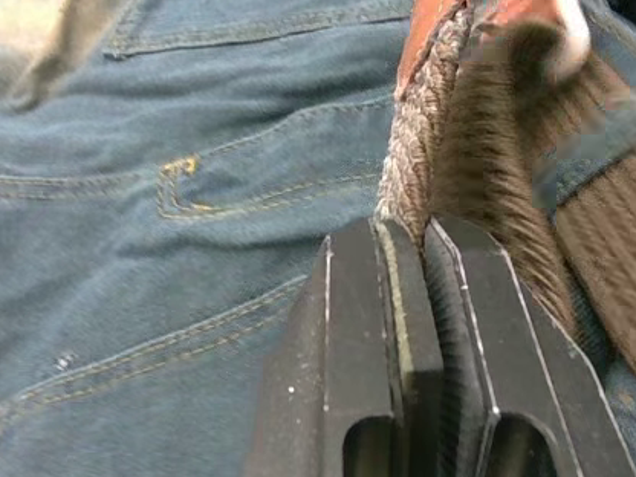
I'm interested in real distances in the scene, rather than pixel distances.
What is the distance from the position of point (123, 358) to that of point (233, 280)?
0.044 metres

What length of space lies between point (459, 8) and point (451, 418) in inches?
2.93

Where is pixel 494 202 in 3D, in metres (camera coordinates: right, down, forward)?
(0.032, -0.007, 0.108)

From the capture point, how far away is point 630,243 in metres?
0.116

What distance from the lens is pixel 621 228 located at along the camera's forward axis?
0.118 metres

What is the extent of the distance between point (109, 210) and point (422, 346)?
197 millimetres

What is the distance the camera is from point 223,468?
0.557 feet

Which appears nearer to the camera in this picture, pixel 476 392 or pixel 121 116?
pixel 476 392

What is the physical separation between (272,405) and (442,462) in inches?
0.84

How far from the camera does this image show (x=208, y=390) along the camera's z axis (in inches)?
7.22

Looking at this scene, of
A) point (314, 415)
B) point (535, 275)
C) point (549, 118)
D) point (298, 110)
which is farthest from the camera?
point (298, 110)

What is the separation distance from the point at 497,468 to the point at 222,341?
137 mm

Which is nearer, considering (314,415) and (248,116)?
(314,415)

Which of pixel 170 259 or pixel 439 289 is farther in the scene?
pixel 170 259

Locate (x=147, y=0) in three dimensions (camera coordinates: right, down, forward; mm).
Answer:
(-92, -129, 331)

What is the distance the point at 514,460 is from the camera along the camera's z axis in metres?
0.059

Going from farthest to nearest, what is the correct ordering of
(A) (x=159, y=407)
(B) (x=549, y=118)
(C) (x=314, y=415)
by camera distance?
(A) (x=159, y=407), (B) (x=549, y=118), (C) (x=314, y=415)

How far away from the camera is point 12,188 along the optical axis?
26.4cm

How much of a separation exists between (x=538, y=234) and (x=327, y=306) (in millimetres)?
52

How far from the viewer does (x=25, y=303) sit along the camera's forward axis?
0.757 feet

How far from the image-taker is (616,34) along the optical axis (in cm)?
14.8

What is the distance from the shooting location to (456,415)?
64 mm

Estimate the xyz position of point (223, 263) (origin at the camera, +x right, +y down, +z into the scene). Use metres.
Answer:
(-0.031, 0.008, 0.201)
